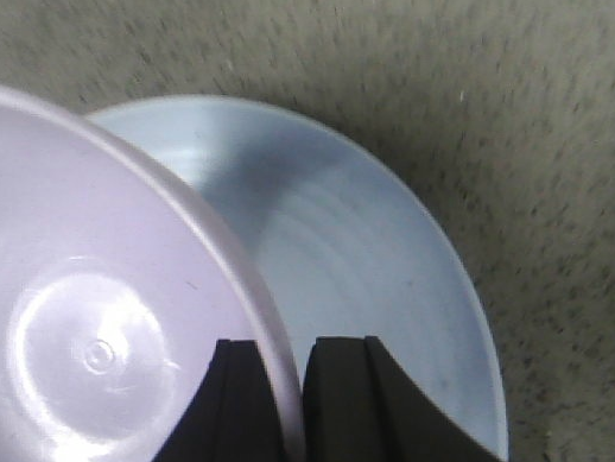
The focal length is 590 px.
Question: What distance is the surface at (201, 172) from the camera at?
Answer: 227 millimeters

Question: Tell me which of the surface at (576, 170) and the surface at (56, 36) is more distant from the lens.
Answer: the surface at (56, 36)

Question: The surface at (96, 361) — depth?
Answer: 160 millimeters

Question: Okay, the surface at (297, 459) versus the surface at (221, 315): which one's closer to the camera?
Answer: the surface at (297, 459)

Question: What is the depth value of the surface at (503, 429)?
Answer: 177 millimeters

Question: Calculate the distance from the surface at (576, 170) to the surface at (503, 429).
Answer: 101 millimeters

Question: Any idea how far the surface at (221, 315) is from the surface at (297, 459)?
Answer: 63 millimeters

